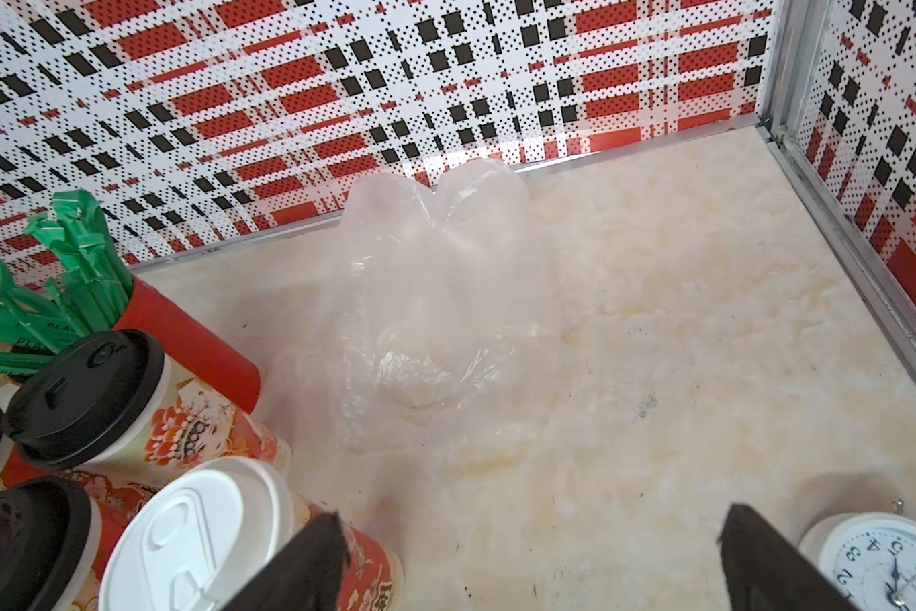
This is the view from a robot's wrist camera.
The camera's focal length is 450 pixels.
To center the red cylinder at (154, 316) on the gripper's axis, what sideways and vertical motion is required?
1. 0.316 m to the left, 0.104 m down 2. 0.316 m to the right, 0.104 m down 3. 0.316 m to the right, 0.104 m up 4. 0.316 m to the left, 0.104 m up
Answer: 1. 0.316 m to the left, 0.104 m down
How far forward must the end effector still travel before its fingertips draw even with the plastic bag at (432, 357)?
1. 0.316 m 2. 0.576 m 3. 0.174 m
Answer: 1. 0.316 m
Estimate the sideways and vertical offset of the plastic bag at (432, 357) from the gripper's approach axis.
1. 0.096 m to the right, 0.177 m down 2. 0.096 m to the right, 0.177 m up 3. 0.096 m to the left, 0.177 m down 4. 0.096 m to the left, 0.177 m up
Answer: 3. 0.096 m to the left, 0.177 m down
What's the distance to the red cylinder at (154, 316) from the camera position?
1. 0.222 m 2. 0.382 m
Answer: 2. 0.382 m
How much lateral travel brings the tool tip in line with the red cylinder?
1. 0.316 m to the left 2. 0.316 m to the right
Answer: 1. 0.316 m to the left
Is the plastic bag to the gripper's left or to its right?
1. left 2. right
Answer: 1. left
